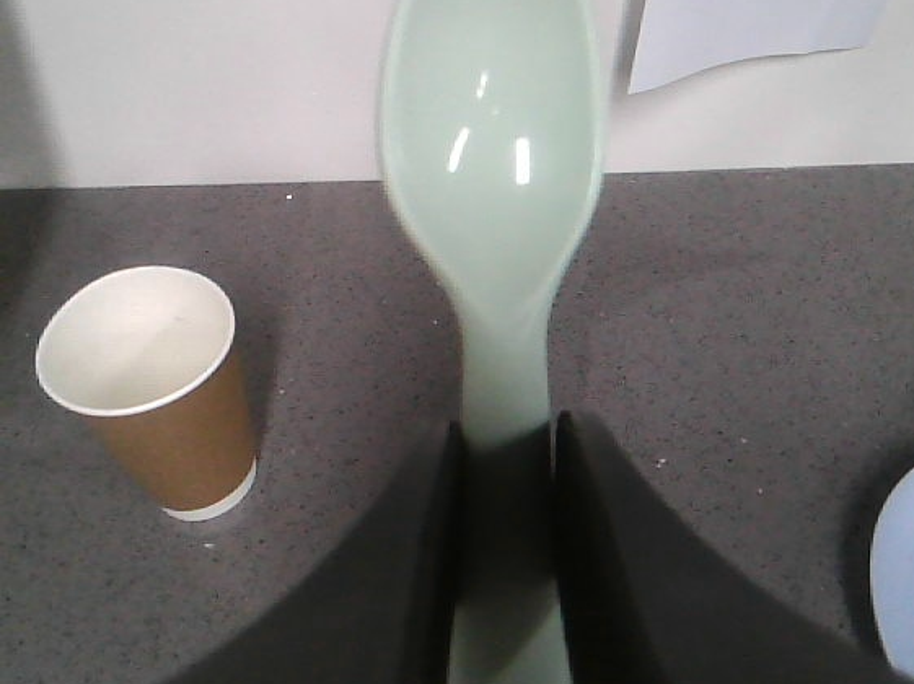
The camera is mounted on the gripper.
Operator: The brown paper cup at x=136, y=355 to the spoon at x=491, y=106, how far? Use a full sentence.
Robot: The direct distance between the brown paper cup at x=136, y=355 and the spoon at x=491, y=106 works out to 348 millimetres.
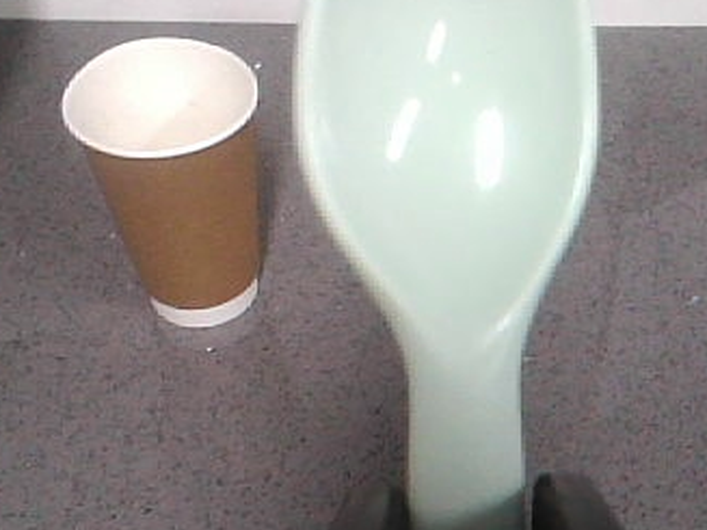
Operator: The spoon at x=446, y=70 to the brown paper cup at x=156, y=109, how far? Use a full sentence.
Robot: The direct distance between the spoon at x=446, y=70 and the brown paper cup at x=156, y=109 works out to 422 millimetres.
